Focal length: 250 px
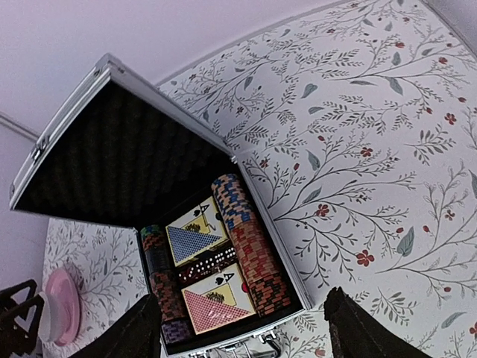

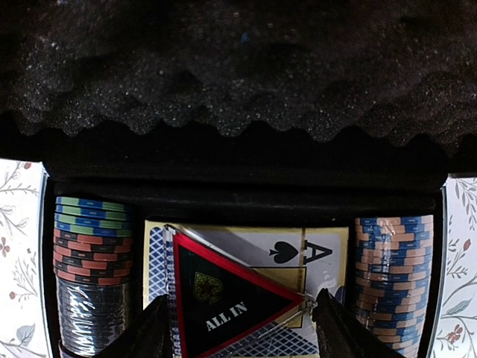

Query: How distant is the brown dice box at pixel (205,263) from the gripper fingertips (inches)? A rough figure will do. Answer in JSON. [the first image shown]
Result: {"value_in": 9}
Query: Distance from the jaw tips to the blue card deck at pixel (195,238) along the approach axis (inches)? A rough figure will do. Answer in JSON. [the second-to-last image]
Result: {"value_in": 8}
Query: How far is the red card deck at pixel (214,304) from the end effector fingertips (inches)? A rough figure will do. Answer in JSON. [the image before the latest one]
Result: {"value_in": 8}
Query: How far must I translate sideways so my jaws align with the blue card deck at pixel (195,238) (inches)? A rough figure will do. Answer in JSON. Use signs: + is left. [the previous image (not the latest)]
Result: {"left_in": 2}
